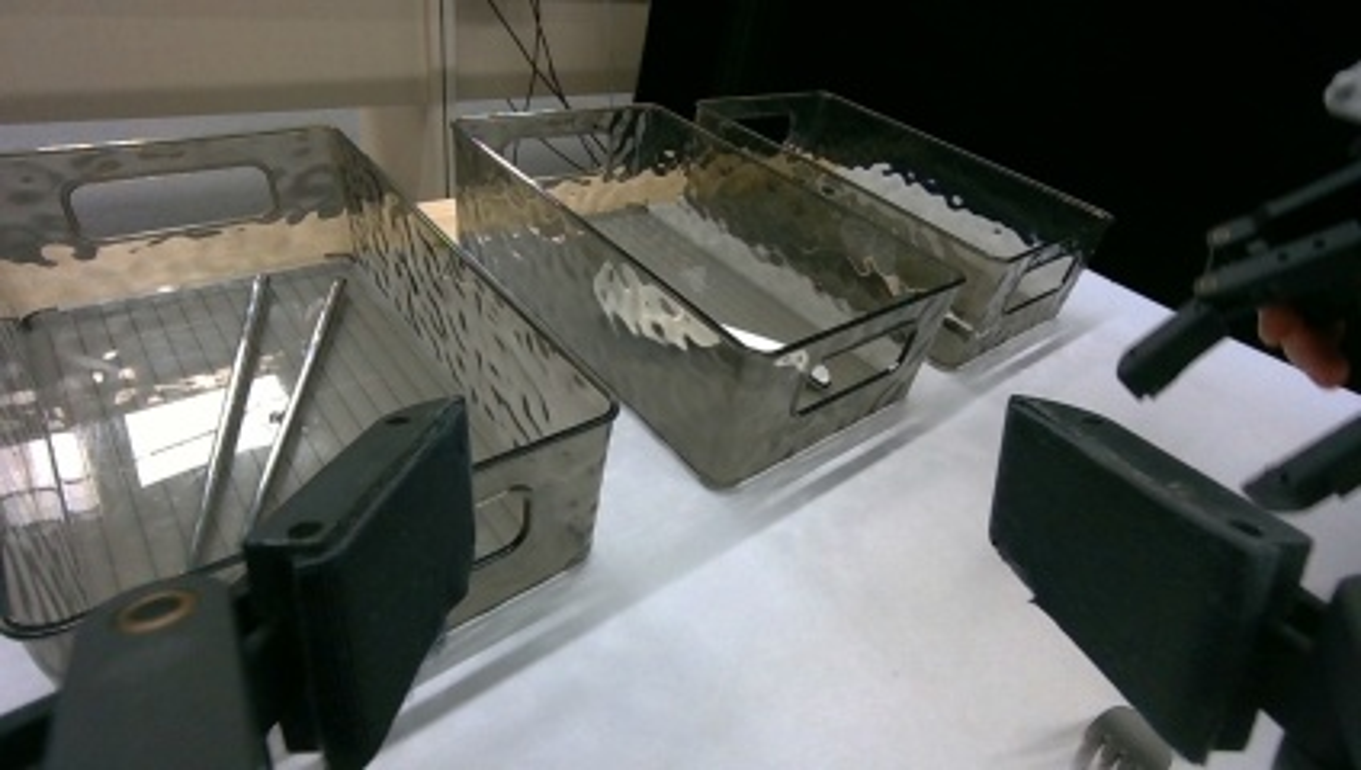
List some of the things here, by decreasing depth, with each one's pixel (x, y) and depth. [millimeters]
clear gray plastic bin: [1019, 245]; 504 mm
clear gray plastic bin: [746, 316]; 430 mm
silver metal chopstick: [325, 319]; 354 mm
clear gray plastic bin: [126, 271]; 341 mm
silver metal chopstick: [219, 457]; 274 mm

